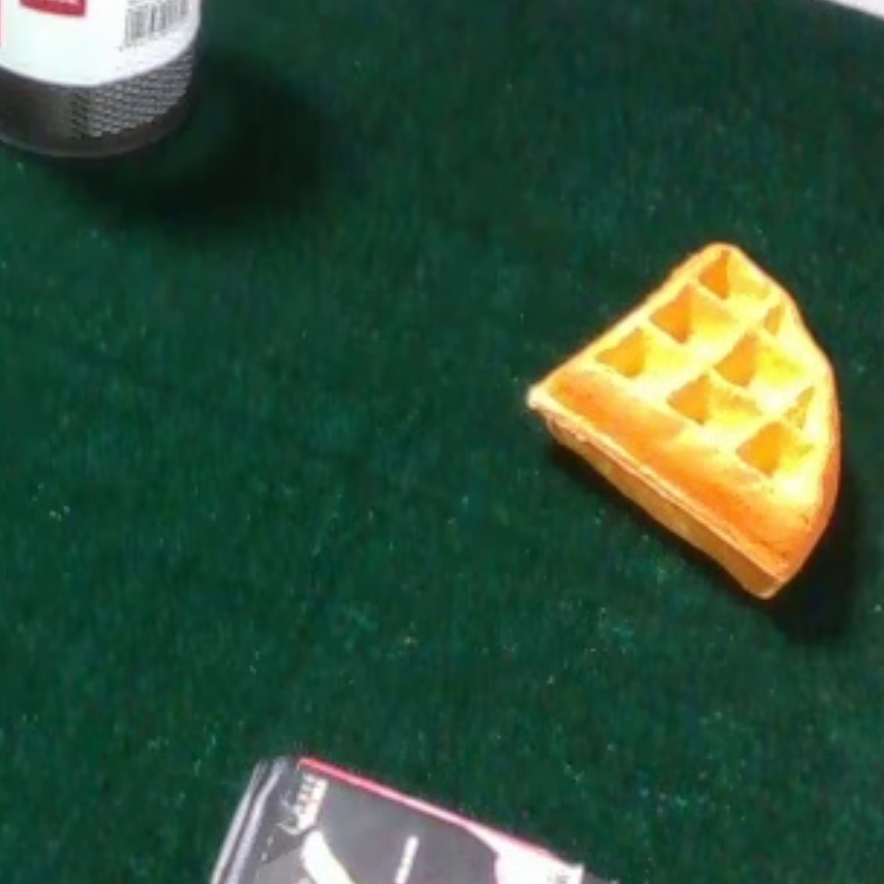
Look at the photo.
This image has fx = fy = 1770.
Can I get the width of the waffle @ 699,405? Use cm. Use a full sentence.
The waffle @ 699,405 measures 7.7 centimeters across.
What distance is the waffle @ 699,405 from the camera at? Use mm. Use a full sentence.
From where the picture was taken, the waffle @ 699,405 is about 476 millimeters away.
